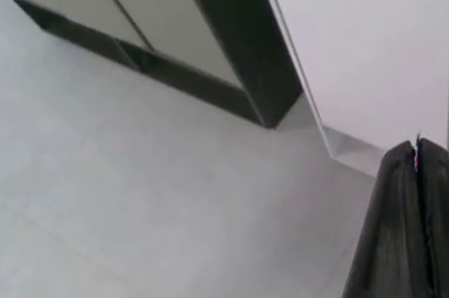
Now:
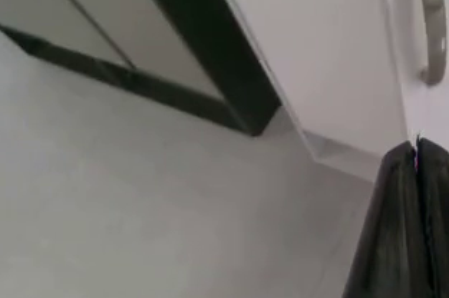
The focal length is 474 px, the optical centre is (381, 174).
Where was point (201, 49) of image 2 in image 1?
[227, 34]
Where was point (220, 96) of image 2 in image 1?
[239, 85]
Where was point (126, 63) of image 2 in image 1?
[145, 45]
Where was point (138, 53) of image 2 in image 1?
[159, 36]
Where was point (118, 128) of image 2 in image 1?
[130, 111]
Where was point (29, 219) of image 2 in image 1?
[32, 198]
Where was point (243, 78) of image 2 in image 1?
[264, 68]
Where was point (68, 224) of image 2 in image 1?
[71, 205]
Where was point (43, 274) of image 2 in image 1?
[43, 255]
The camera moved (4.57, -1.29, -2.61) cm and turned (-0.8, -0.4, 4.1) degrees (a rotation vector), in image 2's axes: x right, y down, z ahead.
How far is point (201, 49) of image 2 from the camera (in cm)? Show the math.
Match in image 1: (227, 34)
Lens distortion: small
With the camera's turn undone = (227, 34) rotated by (0.8, 0.4, -4.1) degrees = (220, 38)
Disparity in x = 220 - 201 = 19 px
Pixels from centre = 220 - 381 = -161 px
Depth = (focal length * move right - pixels from centre * move ahead) / disparity = (474 * 4.57 - (-161) * (-2.61)) / 19 = (2166.18 - 420.21) / 19 = 1745.97 / 19 = 91.9 cm
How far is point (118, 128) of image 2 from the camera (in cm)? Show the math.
Match in image 1: (130, 111)
Lens distortion: small
With the camera's turn undone = (130, 111) rotated by (0.8, 0.4, -4.1) degrees = (130, 122)
Disparity in x = 130 - 118 = 12 px
Pixels from centre = 130 - 381 = -251 px
Depth = (focal length * move right - pixels from centre * move ahead) / disparity = (474 * 4.57 - (-251) * (-2.61)) / 12 = (2166.18 - 655.11) / 12 = 1511.07 / 12 = 125.9 cm
